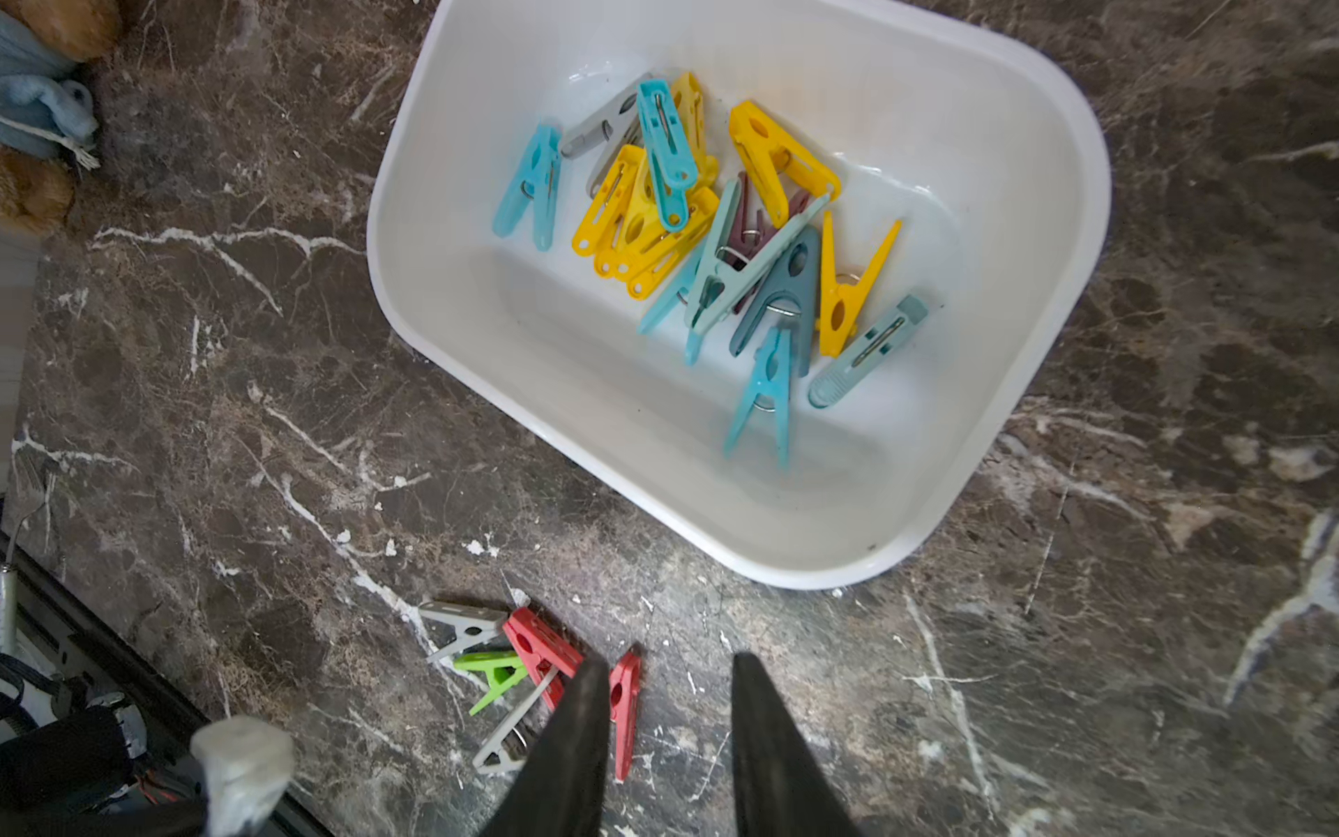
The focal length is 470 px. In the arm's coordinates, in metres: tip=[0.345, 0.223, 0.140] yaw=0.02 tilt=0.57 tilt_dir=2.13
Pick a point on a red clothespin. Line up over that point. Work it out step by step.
Red clothespin: at (625, 678)
Where the gripper would land: (757, 538)
Gap right in the picture ≈ -0.062 m
Gap up in the picture ≈ -0.066 m
Picture right, in the arm's axes = (cos(yaw), sin(yaw)) = (cos(0.02), sin(0.02)) = (1.000, 0.020)
Picture up, in the arm's axes = (-sin(yaw), cos(yaw)) = (-0.020, 1.000)
Move = gap right × picture right + gap up × picture up = -0.062 × (1.000, 0.020) + (-0.066) × (-0.020, 1.000) = (-0.061, -0.067) m
Goal = tip + move = (0.345, 0.223) + (-0.061, -0.067) = (0.284, 0.156) m
Length of the move = √((-0.061)² + (-0.067)²) = 0.091 m
Lined up already (within 0.02 m)? 0.091 ≥ 0.02, so no
